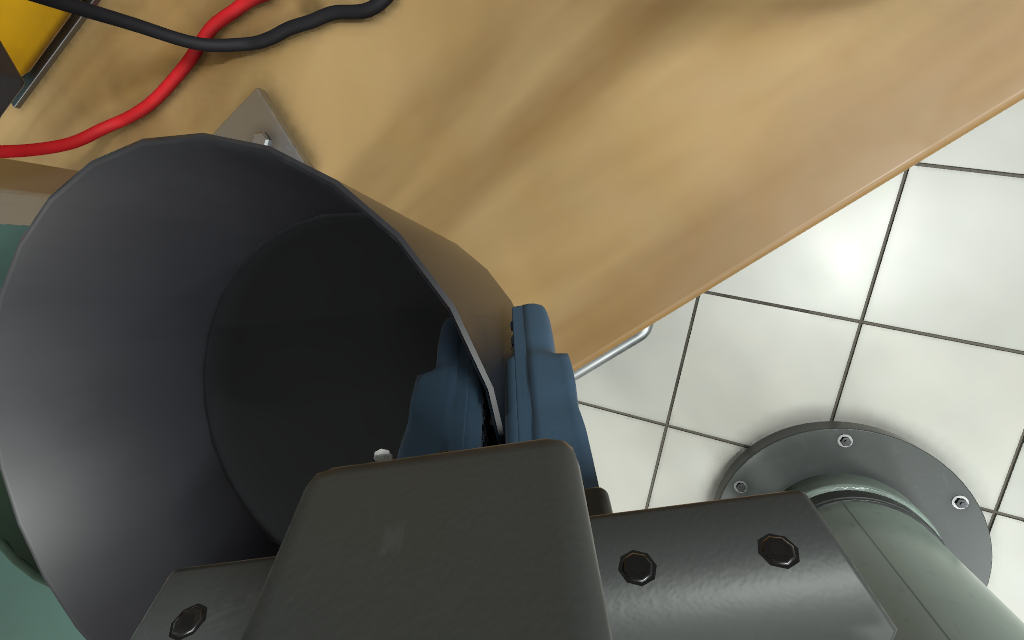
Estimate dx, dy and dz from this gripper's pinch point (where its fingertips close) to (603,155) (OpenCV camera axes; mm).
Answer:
(49, -90, 85)

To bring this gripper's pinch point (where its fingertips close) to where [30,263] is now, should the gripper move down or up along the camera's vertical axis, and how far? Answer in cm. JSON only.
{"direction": "up", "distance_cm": 2.6}

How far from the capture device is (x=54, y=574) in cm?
16.6

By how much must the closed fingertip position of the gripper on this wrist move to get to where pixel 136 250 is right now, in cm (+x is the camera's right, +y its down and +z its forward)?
(-12.7, -3.3, 1.2)

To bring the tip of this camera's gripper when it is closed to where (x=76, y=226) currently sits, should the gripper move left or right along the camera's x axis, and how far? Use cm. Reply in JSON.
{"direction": "left", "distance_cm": 13.0}

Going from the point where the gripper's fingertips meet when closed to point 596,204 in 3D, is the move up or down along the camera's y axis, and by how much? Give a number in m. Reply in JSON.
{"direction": "up", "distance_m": 0.067}

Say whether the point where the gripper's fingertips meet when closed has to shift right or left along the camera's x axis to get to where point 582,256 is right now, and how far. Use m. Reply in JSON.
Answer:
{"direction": "right", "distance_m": 0.040}

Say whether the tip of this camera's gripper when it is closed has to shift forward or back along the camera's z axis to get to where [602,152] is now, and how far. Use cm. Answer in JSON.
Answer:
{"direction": "forward", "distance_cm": 8.5}

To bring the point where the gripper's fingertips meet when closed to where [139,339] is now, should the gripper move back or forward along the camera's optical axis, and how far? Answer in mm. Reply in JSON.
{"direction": "forward", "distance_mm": 35}

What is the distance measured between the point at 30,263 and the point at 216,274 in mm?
59

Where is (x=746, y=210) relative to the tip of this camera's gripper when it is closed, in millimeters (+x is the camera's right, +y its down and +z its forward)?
(113, -59, 70)

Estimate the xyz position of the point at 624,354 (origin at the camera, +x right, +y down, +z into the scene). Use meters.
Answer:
(0.253, 0.078, 1.101)

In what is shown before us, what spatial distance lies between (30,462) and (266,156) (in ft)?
0.481

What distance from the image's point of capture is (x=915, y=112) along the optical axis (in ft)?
0.674

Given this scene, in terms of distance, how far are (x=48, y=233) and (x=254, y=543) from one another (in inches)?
5.54

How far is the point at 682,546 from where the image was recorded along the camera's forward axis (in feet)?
0.211

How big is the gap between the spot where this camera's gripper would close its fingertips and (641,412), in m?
1.011

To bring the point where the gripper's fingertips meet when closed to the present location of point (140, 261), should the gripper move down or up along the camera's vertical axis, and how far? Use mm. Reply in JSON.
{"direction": "up", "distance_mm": 29}

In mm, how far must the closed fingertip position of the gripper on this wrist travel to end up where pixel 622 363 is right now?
984

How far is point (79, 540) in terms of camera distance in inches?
6.85
